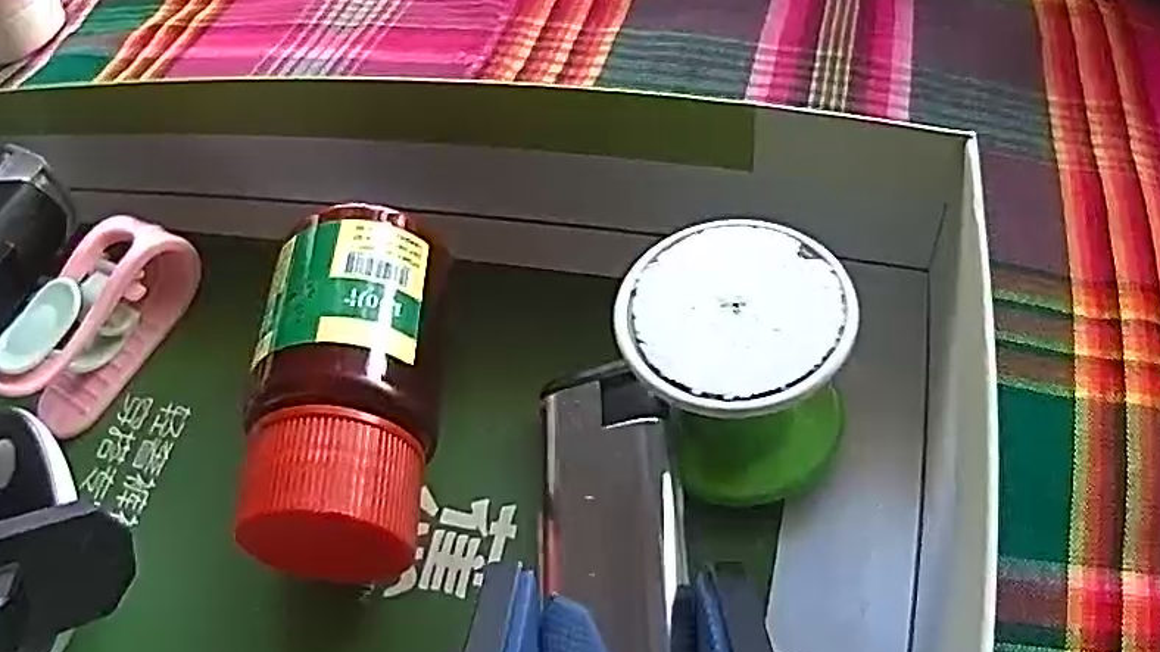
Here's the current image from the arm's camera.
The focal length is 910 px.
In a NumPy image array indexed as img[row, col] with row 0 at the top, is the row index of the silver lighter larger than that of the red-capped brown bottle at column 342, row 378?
Yes.
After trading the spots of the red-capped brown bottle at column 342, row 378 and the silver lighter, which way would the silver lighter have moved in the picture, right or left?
Left.
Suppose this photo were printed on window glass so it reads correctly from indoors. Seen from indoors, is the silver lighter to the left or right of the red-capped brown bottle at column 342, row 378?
Right.
